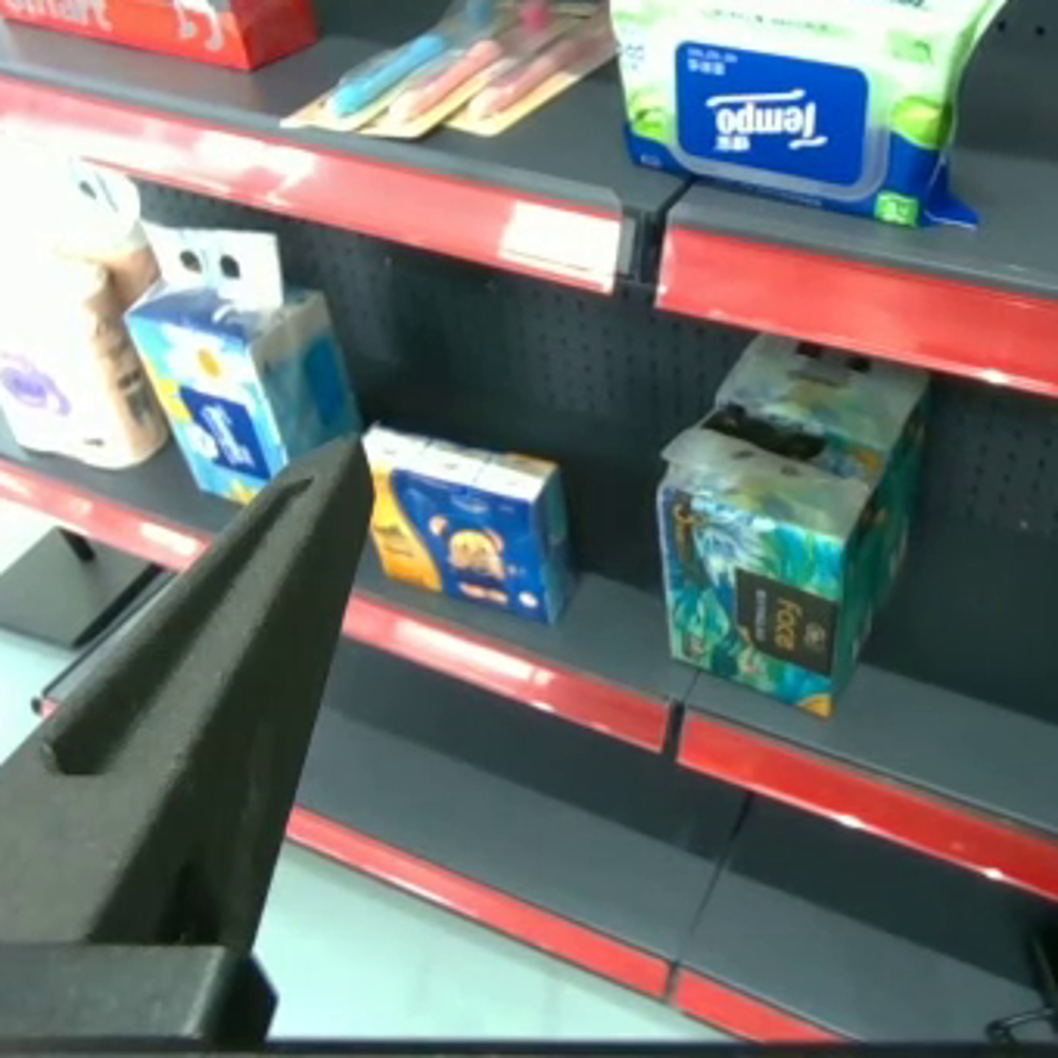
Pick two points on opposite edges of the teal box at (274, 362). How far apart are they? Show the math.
Actual span ≈ 14.6 cm
Opposite edges: (166, 410), (334, 337)
Span in pixels = √((334 - 166)² + (410 - 337)²) = 183 px
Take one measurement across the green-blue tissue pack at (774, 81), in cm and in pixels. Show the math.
Actual span ≈ 15.7 cm
Opposite edges: (620, 65), (954, 100)
Span in pixels = √((954 - 620)² + (100 - 65)²) = 336 px
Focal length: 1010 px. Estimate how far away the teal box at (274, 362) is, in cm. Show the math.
Depth = focal length · actual span / span in pixels = 1010 · 14.6 / 183 = 80.6 cm
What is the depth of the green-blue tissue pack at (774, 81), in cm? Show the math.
Depth = focal length · actual span / span in pixels = 1010 · 15.7 / 336 = 47.2 cm
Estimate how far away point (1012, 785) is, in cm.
68.3
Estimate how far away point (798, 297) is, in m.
0.46
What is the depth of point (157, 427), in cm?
88.2
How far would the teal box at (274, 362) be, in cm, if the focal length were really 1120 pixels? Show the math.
Depth = focal length · actual span / span in pixels = 1120 · 14.6 / 183 = 89.4 cm
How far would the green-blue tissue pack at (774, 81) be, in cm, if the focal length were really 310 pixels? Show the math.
Depth = focal length · actual span / span in pixels = 310 · 15.7 / 336 = 14.5 cm
